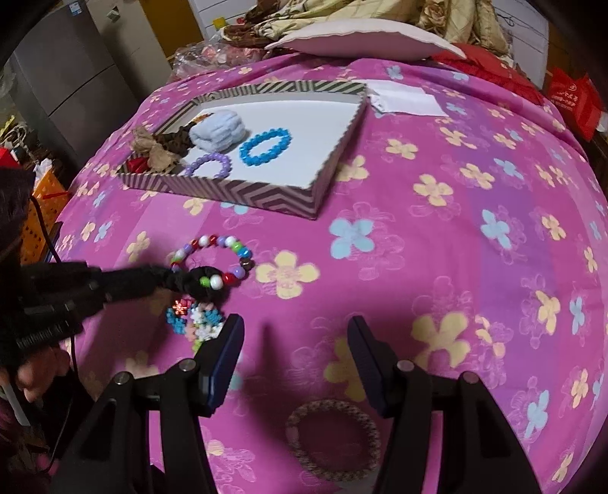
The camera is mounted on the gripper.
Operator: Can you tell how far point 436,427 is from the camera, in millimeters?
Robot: The camera is 96 millimeters from point 436,427.
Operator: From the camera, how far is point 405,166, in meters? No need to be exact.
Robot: Somewhere near 0.20 meters.
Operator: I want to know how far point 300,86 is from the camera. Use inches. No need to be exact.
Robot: Roughly 11 inches from the viewpoint.
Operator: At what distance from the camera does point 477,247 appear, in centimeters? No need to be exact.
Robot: About 15 centimeters.
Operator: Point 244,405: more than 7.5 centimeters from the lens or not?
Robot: Yes
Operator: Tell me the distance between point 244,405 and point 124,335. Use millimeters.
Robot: They're about 140 millimeters apart.
